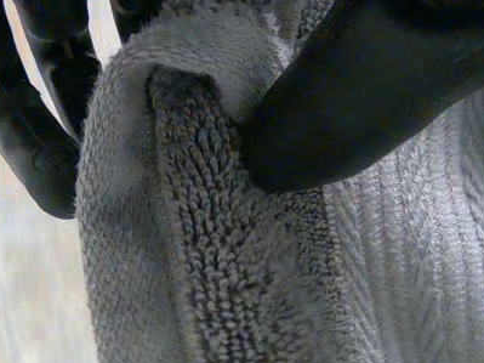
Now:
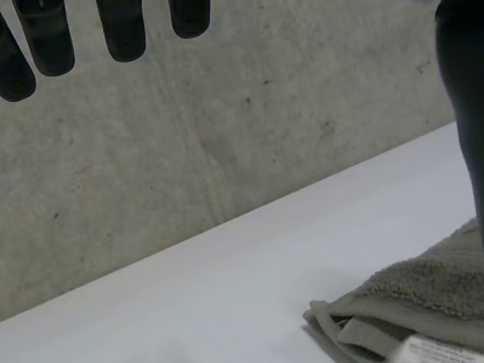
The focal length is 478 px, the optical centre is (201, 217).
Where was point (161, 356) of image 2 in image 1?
out of view
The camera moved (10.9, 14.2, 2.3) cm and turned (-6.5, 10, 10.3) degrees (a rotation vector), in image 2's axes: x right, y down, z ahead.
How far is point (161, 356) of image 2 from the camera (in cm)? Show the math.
Same point in image 1: out of view, so can't triangulate
Estimated depth ≈ 38.1 cm
